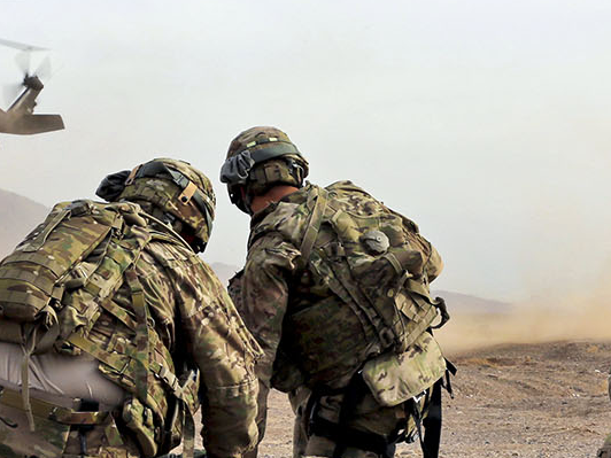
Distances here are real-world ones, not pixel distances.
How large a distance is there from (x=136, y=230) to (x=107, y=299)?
375 millimetres

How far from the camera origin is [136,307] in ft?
14.9

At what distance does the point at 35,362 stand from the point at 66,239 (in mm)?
470

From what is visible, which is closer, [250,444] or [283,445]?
[250,444]

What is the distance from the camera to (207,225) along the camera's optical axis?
5.39m

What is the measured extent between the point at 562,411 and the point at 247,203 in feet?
23.0

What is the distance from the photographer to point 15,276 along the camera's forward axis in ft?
14.4

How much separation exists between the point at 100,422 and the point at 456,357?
15.1 metres

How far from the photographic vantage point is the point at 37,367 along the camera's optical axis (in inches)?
175

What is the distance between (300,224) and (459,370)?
1071 centimetres

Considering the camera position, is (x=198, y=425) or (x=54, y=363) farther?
(x=198, y=425)

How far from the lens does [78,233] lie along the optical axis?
4582 mm

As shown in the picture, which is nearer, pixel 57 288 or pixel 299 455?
pixel 57 288

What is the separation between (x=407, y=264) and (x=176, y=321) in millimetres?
1583

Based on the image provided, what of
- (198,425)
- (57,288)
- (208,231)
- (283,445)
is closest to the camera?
(57,288)

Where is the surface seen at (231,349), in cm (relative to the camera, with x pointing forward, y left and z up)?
(476, 29, -48)

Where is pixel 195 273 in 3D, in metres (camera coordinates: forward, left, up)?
(4.77, 0.43, -0.18)

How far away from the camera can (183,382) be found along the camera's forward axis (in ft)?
15.6

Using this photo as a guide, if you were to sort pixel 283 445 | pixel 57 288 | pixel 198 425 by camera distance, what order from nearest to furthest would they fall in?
pixel 57 288 < pixel 283 445 < pixel 198 425

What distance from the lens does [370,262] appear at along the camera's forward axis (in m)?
5.81

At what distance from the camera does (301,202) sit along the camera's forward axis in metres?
5.89

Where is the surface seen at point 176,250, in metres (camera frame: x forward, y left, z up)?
(4.80, 0.52, -0.09)

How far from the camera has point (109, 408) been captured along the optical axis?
14.8ft
